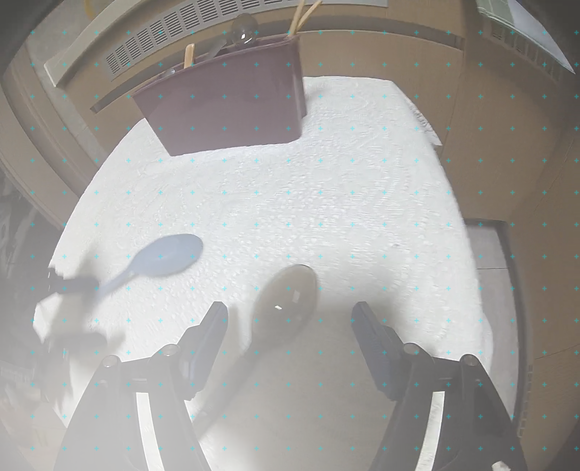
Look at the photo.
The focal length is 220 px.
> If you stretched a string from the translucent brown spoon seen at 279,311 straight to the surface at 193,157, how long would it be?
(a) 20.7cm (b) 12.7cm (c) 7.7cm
(a) 20.7cm
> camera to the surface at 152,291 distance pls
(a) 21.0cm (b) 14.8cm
(b) 14.8cm
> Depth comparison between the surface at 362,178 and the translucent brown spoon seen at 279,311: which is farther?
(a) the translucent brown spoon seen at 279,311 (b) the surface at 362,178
(b) the surface at 362,178
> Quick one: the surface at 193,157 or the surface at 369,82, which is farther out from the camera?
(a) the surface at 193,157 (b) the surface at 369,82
(b) the surface at 369,82
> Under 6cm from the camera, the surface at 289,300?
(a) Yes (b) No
(b) No
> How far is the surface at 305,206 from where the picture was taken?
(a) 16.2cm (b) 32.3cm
(a) 16.2cm
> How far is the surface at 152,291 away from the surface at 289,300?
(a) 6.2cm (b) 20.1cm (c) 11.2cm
(c) 11.2cm
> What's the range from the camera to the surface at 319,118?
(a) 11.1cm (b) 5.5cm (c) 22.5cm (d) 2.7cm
(c) 22.5cm
